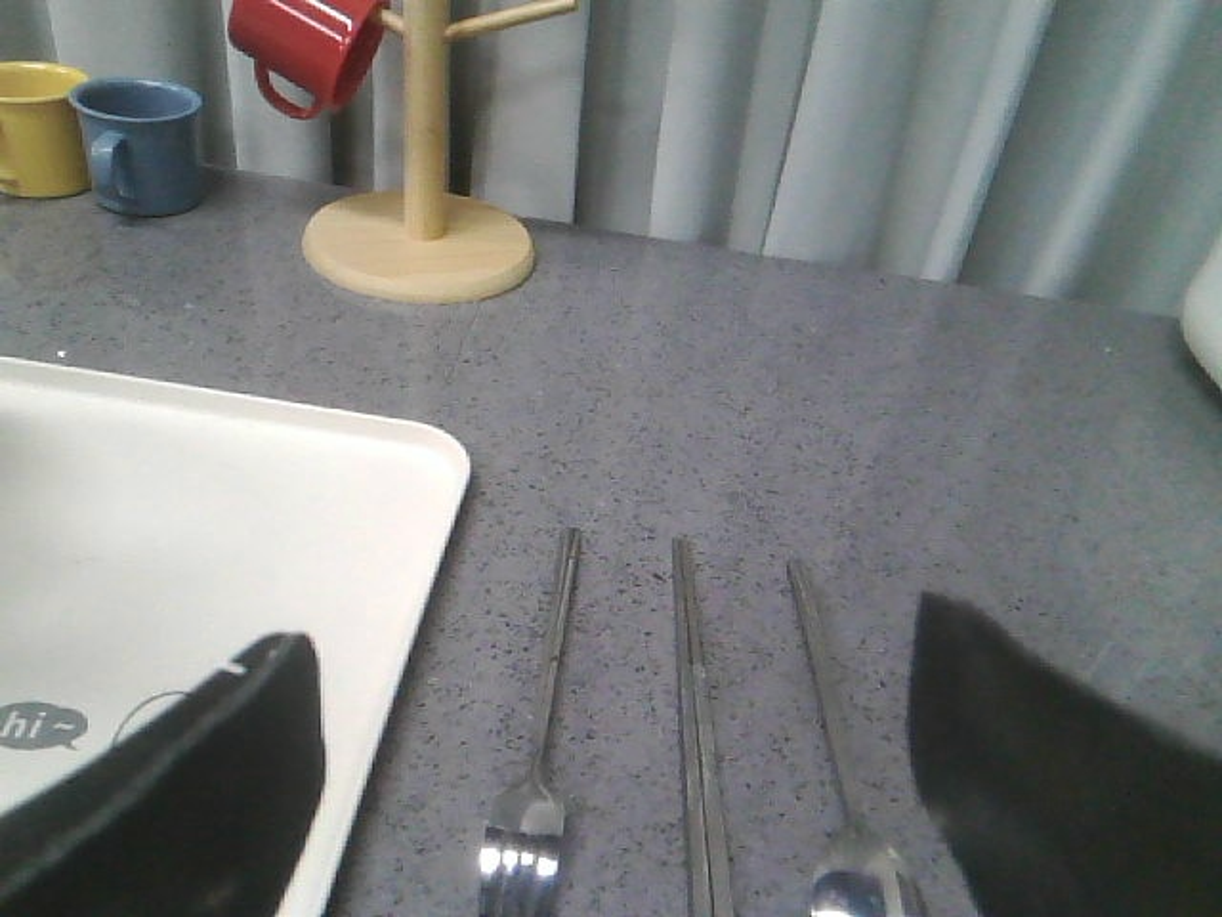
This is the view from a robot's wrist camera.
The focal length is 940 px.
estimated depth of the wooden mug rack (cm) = 60.8
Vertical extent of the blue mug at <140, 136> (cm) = 6.5
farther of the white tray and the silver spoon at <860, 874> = white tray
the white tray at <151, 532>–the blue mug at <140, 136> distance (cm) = 30.7
